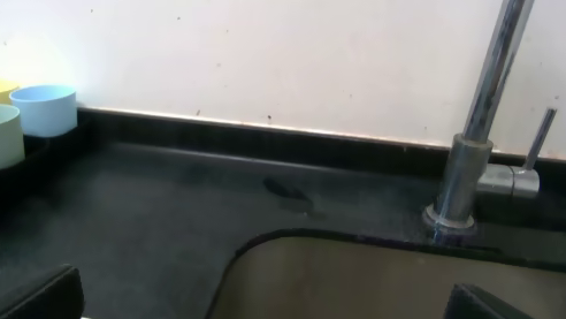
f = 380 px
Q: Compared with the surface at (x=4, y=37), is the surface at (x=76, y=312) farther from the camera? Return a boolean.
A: false
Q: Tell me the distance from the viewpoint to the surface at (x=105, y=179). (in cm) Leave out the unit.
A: 45.1
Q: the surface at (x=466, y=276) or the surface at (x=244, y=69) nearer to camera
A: surface at (x=466, y=276)
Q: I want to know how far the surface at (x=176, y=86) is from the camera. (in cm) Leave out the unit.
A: 50.3
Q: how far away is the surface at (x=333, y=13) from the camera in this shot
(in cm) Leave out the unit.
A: 44.5
